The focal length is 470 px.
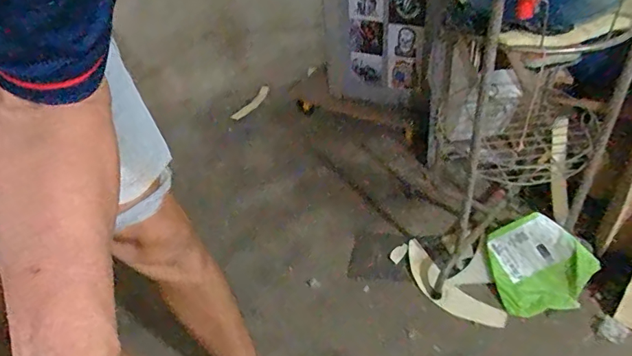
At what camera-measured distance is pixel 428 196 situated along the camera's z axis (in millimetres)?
1263

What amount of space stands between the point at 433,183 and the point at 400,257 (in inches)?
9.96

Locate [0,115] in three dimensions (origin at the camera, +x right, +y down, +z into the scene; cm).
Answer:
(-19.7, -3.9, 29.1)

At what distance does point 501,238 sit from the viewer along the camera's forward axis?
0.998 m

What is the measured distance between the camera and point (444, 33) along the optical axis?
3.856 feet

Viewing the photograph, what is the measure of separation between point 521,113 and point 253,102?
968 mm

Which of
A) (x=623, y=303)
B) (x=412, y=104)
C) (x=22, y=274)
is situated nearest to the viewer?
(x=22, y=274)

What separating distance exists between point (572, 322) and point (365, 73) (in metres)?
0.910

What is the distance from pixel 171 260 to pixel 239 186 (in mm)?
862

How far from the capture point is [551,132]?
980 mm

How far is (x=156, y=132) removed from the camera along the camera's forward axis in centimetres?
57.3

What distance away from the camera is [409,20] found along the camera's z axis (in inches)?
49.98

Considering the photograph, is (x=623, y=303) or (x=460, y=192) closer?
(x=623, y=303)

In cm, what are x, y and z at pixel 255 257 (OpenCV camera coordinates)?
(-15.7, 20.7, 121.2)

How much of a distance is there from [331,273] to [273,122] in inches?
27.89

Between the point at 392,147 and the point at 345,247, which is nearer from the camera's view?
the point at 345,247

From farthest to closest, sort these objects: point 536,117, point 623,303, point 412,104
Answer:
point 412,104 → point 536,117 → point 623,303

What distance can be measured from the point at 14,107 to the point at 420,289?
90.3 cm

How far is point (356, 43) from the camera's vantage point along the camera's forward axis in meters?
1.430

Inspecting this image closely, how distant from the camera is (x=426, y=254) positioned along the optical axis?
1100 millimetres

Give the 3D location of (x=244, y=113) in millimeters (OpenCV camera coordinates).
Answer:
(-256, -234, 1675)

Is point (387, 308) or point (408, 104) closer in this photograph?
point (387, 308)

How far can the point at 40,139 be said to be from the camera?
27.8cm
